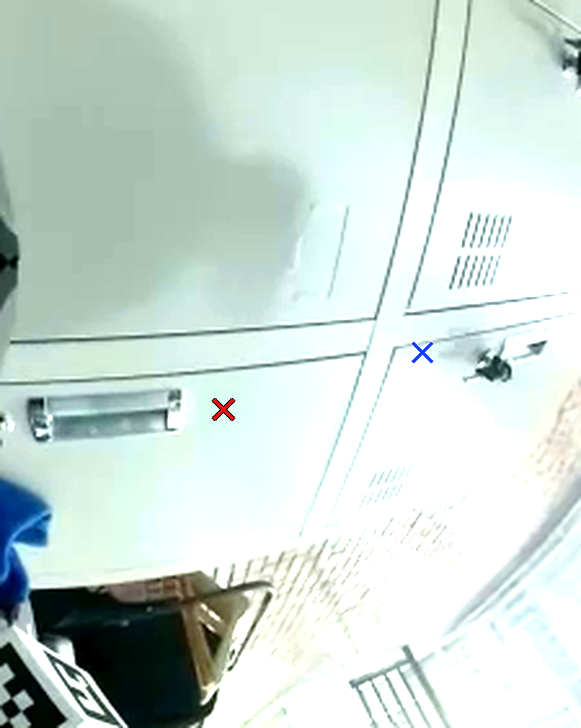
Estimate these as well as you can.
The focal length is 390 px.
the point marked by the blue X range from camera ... 14 inches.
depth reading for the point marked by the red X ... 12 inches.
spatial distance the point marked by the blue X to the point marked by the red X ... 7 inches.
